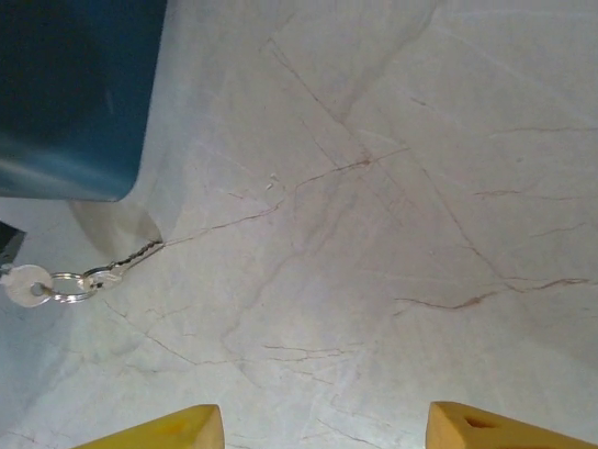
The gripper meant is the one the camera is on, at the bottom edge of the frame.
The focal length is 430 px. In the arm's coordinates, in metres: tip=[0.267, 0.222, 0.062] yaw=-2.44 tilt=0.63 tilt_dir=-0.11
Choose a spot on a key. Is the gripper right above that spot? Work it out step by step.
Key: at (15, 282)
Spot straight below the gripper: (393, 371)
Offset right in the image ≈ -0.150 m
Offset up in the image ≈ 0.029 m
Image right, in the arm's axes = (cos(yaw), sin(yaw)) = (cos(-2.44), sin(-2.44)) = (-0.764, -0.645)
Image up, in the arm's axes = (-sin(yaw), cos(yaw)) = (0.645, -0.764)
Move = offset right × image right + offset up × image up = -0.150 × (-0.764, -0.645) + 0.029 × (0.645, -0.764) = (0.133, 0.075) m
Target = tip + move = (0.267, 0.222) + (0.133, 0.075) = (0.400, 0.297) m
Distance to move = √(0.133² + 0.075²) = 0.153 m
Lined up (within 0.02 m)? 0.153 ≥ 0.02, so no
